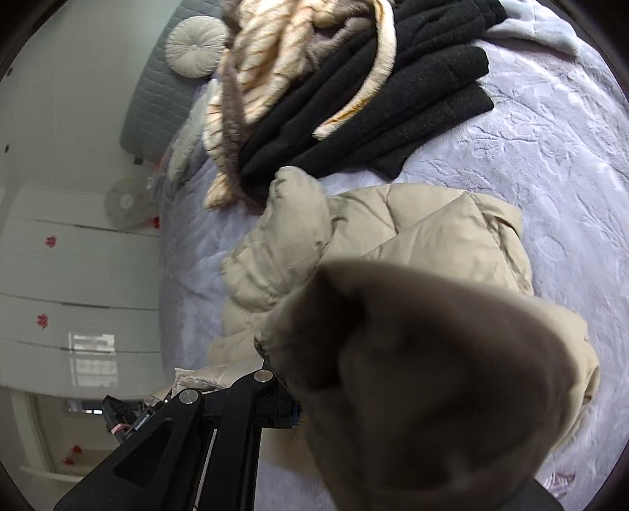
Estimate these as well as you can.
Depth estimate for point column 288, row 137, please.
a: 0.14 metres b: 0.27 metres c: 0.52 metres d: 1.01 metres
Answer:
b
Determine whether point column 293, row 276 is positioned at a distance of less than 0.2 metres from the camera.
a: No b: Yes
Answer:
a
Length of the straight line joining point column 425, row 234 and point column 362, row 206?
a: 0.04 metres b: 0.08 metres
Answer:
b
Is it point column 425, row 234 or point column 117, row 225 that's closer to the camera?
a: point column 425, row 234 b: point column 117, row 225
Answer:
a
